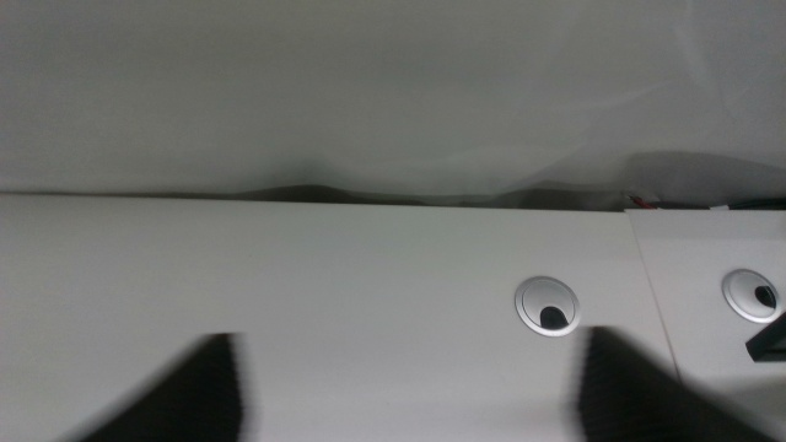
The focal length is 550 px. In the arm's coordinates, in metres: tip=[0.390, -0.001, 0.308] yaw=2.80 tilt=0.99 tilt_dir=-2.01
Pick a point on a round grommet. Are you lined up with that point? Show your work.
Round grommet: at (547, 301)
Going straight down, the gripper lands: below the picture
Gap right in the picture ≈ 0.169 m
Gap up in the picture ≈ 0.184 m
Picture right, in the arm's axes = (cos(yaw), sin(yaw)) = (cos(2.80), sin(2.80)) = (-0.942, 0.335)
Picture up, in the arm's axes = (-sin(yaw), cos(yaw)) = (-0.335, -0.942)
Move = gap right · picture right + gap up · picture up = 0.169 · (-0.942, 0.335) + 0.184 · (-0.335, -0.942) = (-0.221, -0.117) m
Target = tip + move = (0.390, -0.001) + (-0.221, -0.117) = (0.169, -0.118) m
Length of the move = √((-0.221)² + (-0.117)²) = 0.250 m
Lined up (within 0.02 m)? 0.250 ≥ 0.02, so no
